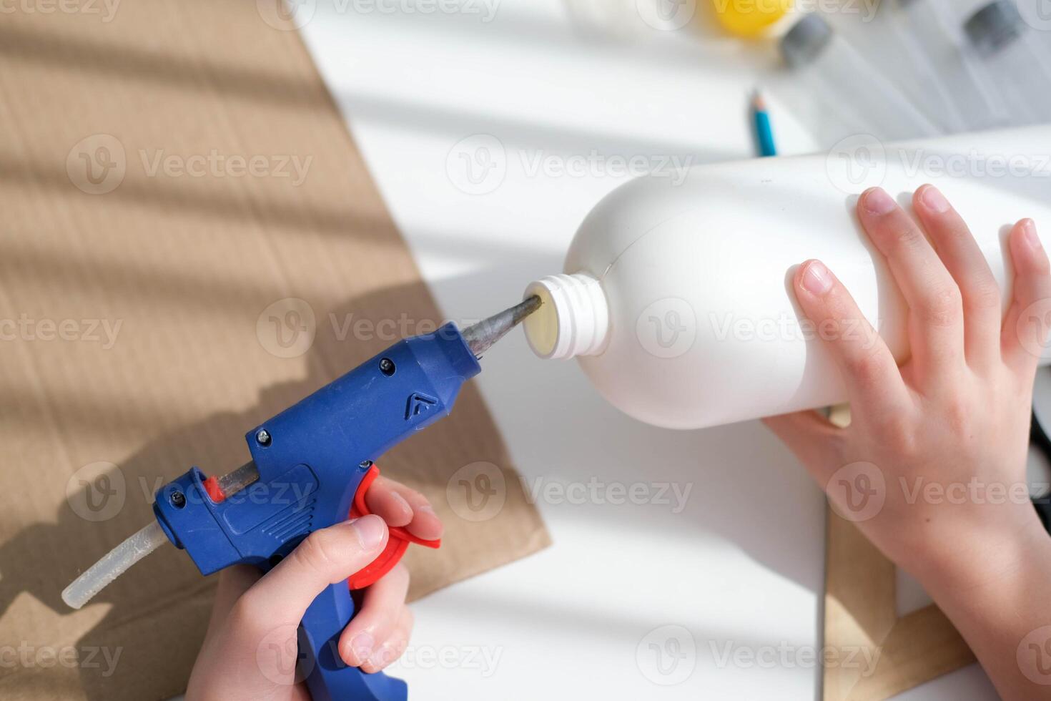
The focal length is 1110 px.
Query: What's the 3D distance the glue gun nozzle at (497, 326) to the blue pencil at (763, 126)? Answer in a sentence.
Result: Measured in 3D, the distance from the glue gun nozzle at (497, 326) to the blue pencil at (763, 126) is 186 mm.
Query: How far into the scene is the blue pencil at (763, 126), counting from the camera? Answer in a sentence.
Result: The estimated depth of the blue pencil at (763, 126) from the camera is 458 mm.
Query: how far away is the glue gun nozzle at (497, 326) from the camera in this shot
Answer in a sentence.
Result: The glue gun nozzle at (497, 326) sits 333 mm from the camera.
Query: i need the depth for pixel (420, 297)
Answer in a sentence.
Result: Pixel (420, 297) appears at a camera distance of 421 mm.
